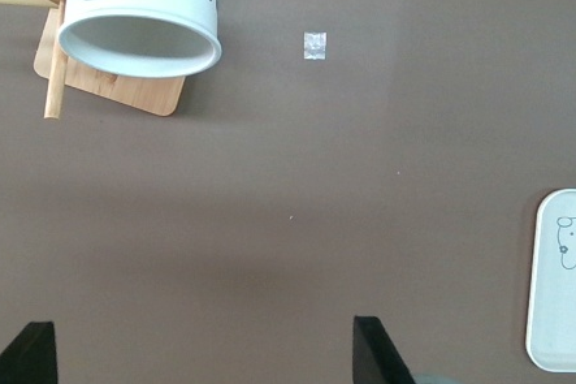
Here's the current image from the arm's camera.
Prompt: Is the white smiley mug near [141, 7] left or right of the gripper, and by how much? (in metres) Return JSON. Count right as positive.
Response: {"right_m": -0.041}

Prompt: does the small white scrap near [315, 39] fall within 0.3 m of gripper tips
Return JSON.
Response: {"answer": false}

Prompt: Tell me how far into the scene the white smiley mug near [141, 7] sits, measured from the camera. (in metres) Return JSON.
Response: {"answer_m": 0.260}

